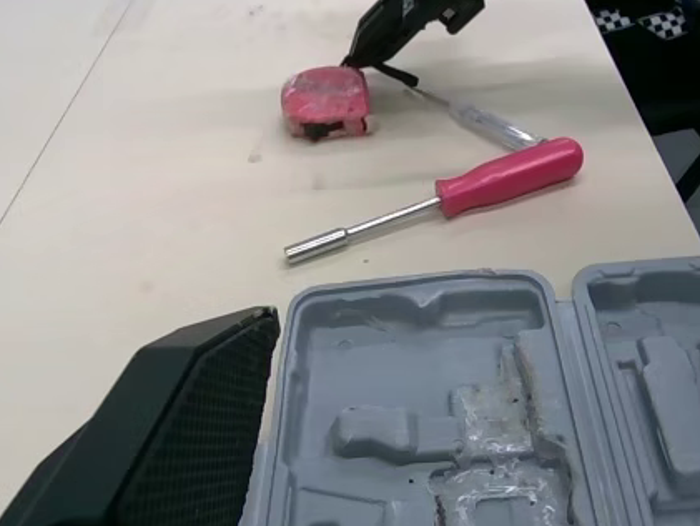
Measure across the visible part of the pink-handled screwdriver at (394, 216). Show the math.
Real size ≈ 17.2 cm
Edges: (286, 255), (581, 151)
Apparent size = sqrt((581 - 286)^2 + (255 - 151)^2) = 313 px
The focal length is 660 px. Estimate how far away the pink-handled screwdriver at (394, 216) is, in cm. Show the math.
Distance from the camera = focal length * real size / apparent size = 660 * 17.2 / 313 = 36.3 cm
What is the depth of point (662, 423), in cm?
24.7
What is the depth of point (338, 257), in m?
0.350
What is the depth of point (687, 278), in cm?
29.7
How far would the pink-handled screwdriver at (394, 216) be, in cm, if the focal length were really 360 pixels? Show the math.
Distance from the camera = focal length * real size / apparent size = 360 * 17.2 / 313 = 19.8 cm
